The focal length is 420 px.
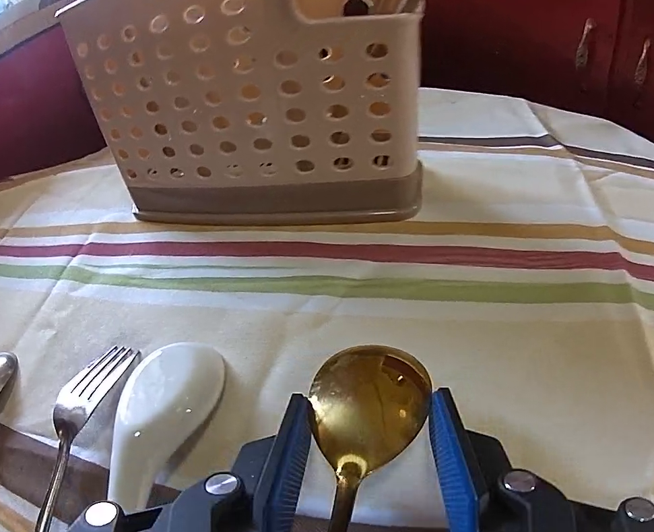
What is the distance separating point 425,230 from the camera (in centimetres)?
20.2

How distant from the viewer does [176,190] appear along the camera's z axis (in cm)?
22.5

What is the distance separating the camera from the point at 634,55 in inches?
13.95

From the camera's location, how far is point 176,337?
17.4 cm

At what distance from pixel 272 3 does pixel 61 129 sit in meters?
0.648

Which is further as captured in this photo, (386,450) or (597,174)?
(597,174)

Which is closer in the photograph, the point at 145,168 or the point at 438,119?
the point at 145,168

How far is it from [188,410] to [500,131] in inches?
11.36

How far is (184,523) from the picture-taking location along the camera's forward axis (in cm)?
6.0

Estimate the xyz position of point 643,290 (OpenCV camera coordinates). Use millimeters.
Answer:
(151, 8, 155)

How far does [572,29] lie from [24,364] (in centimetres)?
62.9

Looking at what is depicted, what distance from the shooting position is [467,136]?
11.25 inches

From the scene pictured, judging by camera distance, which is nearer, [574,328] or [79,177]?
[574,328]

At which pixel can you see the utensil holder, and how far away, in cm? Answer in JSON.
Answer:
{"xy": [259, 112], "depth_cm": 18.0}

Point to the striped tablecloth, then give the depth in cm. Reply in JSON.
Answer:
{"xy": [583, 258], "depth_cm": 17.2}

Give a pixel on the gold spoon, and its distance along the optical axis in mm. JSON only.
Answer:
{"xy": [368, 402], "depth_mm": 107}

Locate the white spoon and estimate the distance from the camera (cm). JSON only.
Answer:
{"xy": [164, 408], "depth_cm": 12.8}

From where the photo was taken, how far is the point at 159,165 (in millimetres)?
215

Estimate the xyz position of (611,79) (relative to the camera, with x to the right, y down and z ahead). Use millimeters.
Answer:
(353, -252, 397)

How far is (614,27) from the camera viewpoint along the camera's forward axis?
1.148 feet

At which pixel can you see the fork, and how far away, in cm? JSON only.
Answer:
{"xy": [78, 408], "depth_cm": 14.0}

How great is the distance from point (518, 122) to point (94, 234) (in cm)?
33.5
